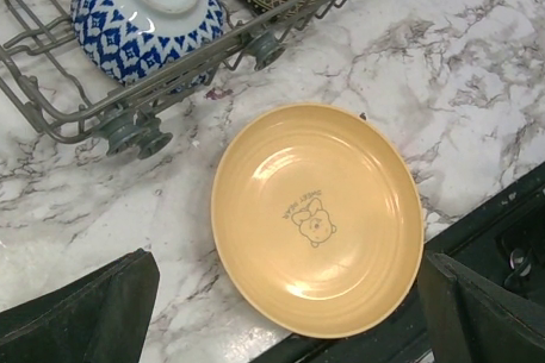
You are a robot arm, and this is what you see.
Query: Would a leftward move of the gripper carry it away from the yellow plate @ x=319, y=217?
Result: Yes
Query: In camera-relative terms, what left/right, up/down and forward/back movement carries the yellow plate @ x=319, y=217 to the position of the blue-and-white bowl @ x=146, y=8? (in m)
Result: 0.122 m to the left, then 0.147 m up, then 0.092 m back
